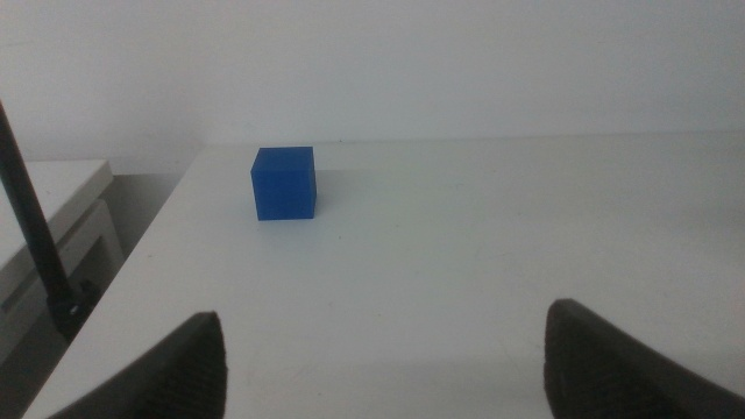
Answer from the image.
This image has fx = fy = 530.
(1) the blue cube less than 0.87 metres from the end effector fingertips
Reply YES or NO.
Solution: YES.
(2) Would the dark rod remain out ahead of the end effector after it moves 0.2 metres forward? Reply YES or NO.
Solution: YES.
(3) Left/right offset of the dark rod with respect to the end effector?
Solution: Measured left/right from the fingertips, the dark rod sits 0.285 metres left.
